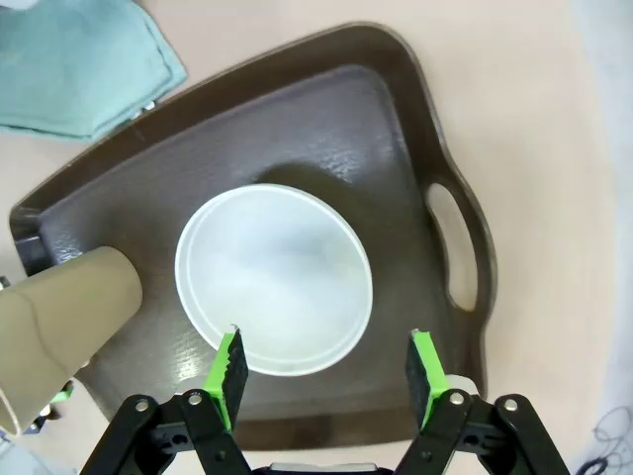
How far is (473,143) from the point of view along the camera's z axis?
0.664 feet

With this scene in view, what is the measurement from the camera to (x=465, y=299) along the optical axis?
0.23 m

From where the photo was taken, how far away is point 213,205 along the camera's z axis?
0.606 ft

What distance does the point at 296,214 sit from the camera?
0.22 meters

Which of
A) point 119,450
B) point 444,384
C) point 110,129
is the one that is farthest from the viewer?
point 110,129

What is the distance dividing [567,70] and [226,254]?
0.830 feet

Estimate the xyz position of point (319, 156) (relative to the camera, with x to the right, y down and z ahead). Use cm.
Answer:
(0.2, -5.5, 22.0)

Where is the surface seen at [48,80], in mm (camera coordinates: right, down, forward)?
(-240, -147, 233)

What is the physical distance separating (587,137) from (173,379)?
39.5 centimetres

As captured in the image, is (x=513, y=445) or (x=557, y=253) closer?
(x=513, y=445)

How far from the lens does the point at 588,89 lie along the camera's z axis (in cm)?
17.2

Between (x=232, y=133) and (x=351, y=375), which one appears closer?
(x=232, y=133)

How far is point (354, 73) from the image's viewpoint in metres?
0.20

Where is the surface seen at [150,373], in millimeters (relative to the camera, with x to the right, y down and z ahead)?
(-164, 127, 314)

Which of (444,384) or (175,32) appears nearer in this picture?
(444,384)

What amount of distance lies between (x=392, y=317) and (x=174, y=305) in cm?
17.3

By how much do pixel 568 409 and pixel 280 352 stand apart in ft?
0.89

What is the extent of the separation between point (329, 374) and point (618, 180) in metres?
0.27

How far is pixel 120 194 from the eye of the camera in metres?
0.26

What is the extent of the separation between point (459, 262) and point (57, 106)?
1.149ft

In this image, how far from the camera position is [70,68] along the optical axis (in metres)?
0.23

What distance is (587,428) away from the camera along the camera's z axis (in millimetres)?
255

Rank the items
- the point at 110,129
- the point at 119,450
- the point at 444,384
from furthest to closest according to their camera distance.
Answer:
the point at 110,129
the point at 444,384
the point at 119,450
